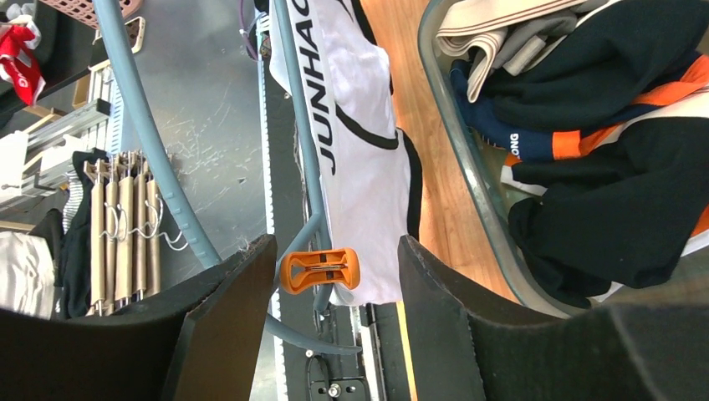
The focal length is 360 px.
Question: The spot at pixel (271, 342) or the spot at pixel (132, 200), which one's closer? Answer in JSON.
Answer: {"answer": "spot at pixel (271, 342)"}

Question: Where along the depth axis is the spot at pixel (450, 294), counting from the camera (centimeters)? Answer in JSON.
Answer: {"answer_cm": 8.6}

Question: Find the depth of the spot at pixel (240, 219). I need it in centimeters. Answer in JSON.
Answer: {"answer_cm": 51.3}

Question: Range to the spot at pixel (386, 352) (centimeters)? Answer in JSON.
Answer: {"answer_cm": 39.0}

Question: What's the z-distance of the spot at pixel (619, 148) from the camera (centimeters)? Answer in JSON.
Answer: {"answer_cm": 27.2}

Question: What's the camera's distance to the spot at pixel (685, 296) (centimeters)? Answer in JSON.
Answer: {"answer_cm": 29.1}

